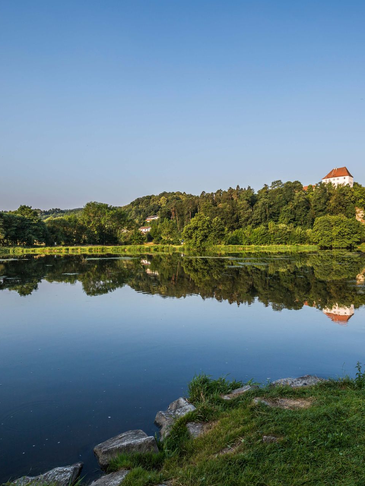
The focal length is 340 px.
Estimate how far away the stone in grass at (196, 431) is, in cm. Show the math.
Opposite edges: (186, 427), (207, 427)
Physical span ~ 30.0 cm
Apparent span = 207 - 186 = 21 px
Distance = focal length * physical span / apparent span = 340 * 30.0 / 21 = 485.7 cm
